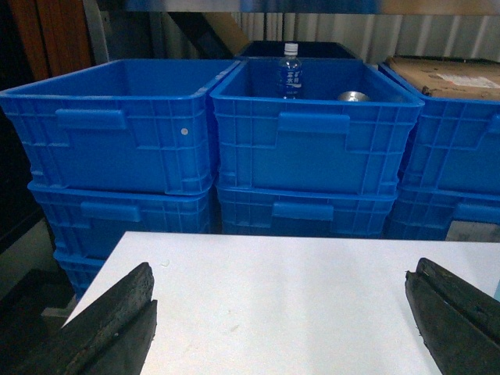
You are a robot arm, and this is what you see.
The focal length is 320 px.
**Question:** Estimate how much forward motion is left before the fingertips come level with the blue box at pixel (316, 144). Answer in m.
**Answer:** ~0.389 metres

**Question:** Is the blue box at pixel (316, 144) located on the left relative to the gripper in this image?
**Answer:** no

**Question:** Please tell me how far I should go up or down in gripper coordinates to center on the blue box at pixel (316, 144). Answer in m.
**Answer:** down by 0.112 metres

